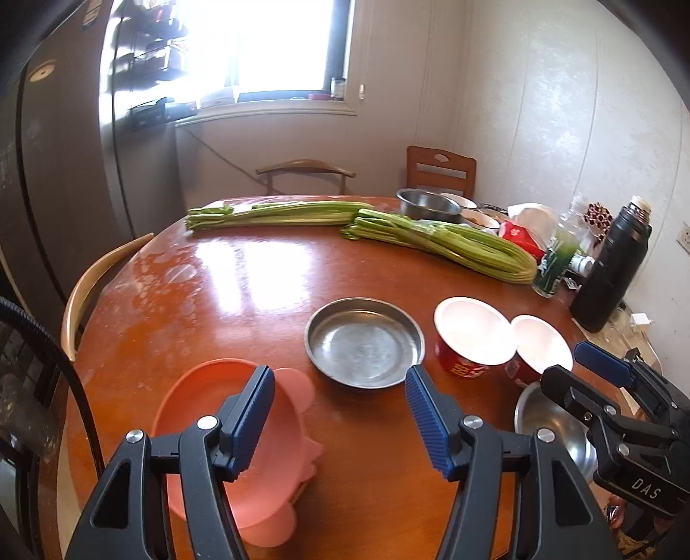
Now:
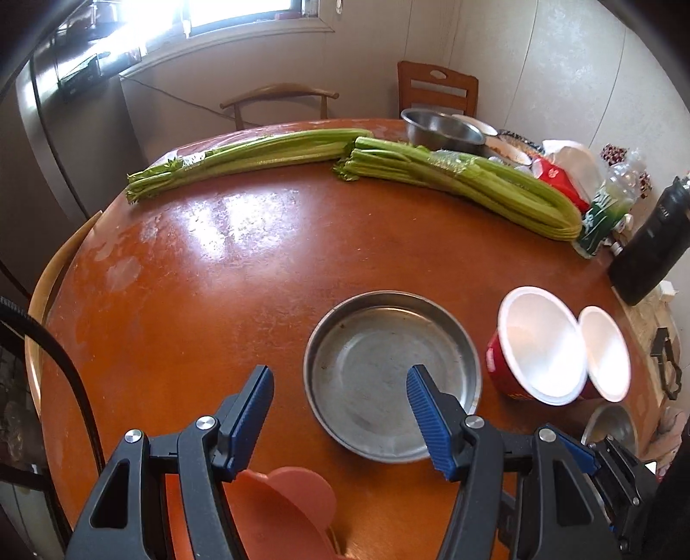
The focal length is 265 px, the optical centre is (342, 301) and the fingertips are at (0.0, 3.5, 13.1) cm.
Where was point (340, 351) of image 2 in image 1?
[328, 332]
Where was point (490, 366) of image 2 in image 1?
[436, 350]
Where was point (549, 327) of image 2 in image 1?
[483, 324]
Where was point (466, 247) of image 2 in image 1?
[431, 285]
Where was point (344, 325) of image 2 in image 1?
[332, 319]
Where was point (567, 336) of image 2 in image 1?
[499, 330]
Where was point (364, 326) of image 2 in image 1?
[347, 320]
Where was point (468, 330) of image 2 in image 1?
[420, 326]
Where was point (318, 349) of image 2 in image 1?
[313, 330]
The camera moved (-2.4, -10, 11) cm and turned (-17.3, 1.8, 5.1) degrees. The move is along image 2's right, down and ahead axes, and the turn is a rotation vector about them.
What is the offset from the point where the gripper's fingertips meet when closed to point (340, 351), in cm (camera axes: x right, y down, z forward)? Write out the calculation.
In image 1: (328, 332)
Lens distortion: small
Corrected for the turn = (328, 332) rotated by (17.3, -1.8, -5.1) degrees = (319, 253)
Shift in y = 253 - 351 = -98 px
Pixels from centre = 253 - 301 = -48 px
Depth = (focal length · move down - pixels from centre · move ahead) / shift = (265 · (-10) - (-48) · 11) / (-98) = (-2650 - (-528)) / (-98) = -2122 / (-98) = 21.7 cm
Right of the camera = (x - centre x) · depth / focal length = (340 - 342) · 21.7 / 265 = -0.2 cm
Down from the camera = (y - centre y) · depth / focal length = (351 - 301) · 21.7 / 265 = 4.1 cm
Offset = (right, down, depth) - fingertips = (-0.2, 4.1, 21.7) - (0.0, 3.5, 13.1) = (-0.2, 0.6, 8.6) cm
Is that point where the fingertips would close? no
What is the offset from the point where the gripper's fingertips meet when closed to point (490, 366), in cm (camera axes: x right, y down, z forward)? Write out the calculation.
In image 1: (436, 350)
Lens distortion: noticeable, but triangulation still works here
Corrected for the turn = (436, 350) rotated by (17.3, -1.8, -5.1) degrees = (427, 261)
Shift in y = 261 - 366 = -105 px
Pixels from centre = 261 - 301 = -40 px
Depth = (focal length · move down - pixels from centre · move ahead) / shift = (265 · (-10) - (-40) · 11) / (-105) = (-2650 - (-440)) / (-105) = -2210 / (-105) = 21.0 cm
Right of the camera ≈ 13.5 cm
Down from the camera ≈ 6.0 cm
Offset = (right, down, depth) - fingertips = (13.5, 6.0, 21.0) - (0.0, 3.5, 13.1) = (13.5, 2.5, 7.9) cm
Is that point where the fingertips would close? no
